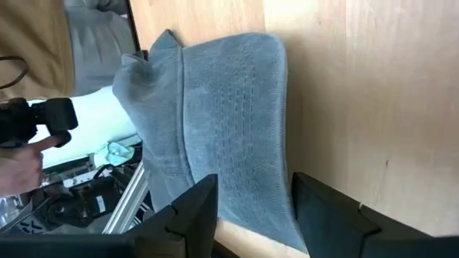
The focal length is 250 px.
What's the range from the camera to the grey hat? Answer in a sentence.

The estimated depth of the grey hat from the camera is 145 millimeters.

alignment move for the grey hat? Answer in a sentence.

To point right at the grey hat, I need to shift 28 millimeters left and 29 millimeters up.

